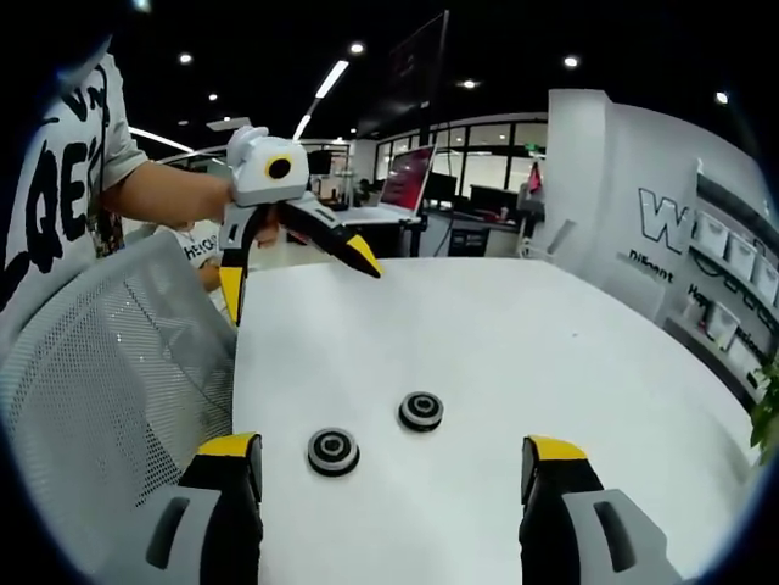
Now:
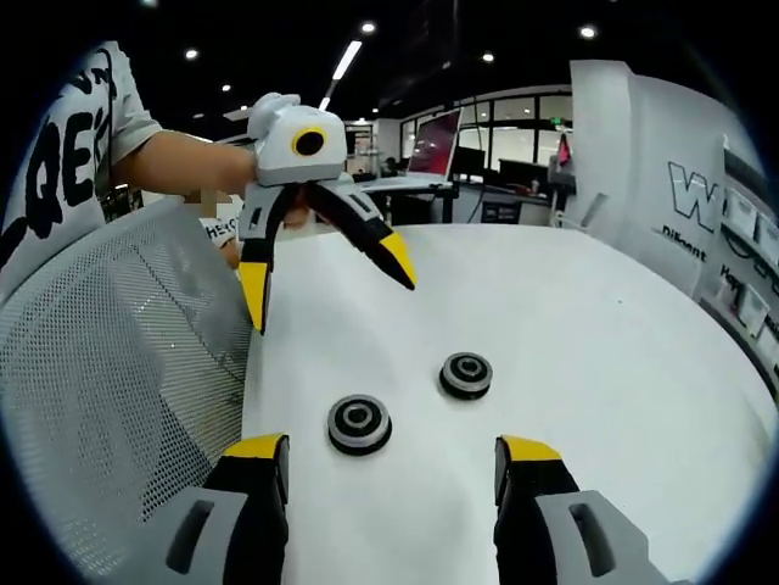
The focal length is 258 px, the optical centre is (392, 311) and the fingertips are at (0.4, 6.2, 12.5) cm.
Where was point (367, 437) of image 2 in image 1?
[340, 462]
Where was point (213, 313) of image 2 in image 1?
[193, 340]
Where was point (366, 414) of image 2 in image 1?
[339, 444]
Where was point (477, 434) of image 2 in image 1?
[433, 461]
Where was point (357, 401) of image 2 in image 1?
[331, 433]
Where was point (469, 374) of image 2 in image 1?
[423, 411]
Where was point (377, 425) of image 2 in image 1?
[348, 453]
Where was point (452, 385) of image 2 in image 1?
[409, 420]
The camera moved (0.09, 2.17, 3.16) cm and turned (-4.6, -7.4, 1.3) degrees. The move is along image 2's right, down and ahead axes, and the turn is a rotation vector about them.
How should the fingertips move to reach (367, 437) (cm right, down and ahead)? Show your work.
In image 1: (340, 462)
Lens distortion: too large to triangulate
Depth by eye ≈ 14.9 cm
Right of the camera ≈ -1.5 cm
Down from the camera ≈ 8.0 cm
Offset = (right, down, depth) - fingertips = (-1.5, 8.0, 14.9) - (0.4, 6.2, 12.5) = (-1.9, 1.8, 2.4) cm
Between the fingers? no
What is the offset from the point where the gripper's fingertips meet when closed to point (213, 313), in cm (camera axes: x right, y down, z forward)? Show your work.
In image 1: (193, 340)
Lens distortion: too large to triangulate
Depth by eye ≈ 22.8 cm
Right of the camera ≈ -19.0 cm
Down from the camera ≈ 0.3 cm
Offset = (right, down, depth) - fingertips = (-19.0, 0.3, 22.8) - (0.4, 6.2, 12.5) = (-19.4, -5.9, 10.3) cm
Between the fingers? no
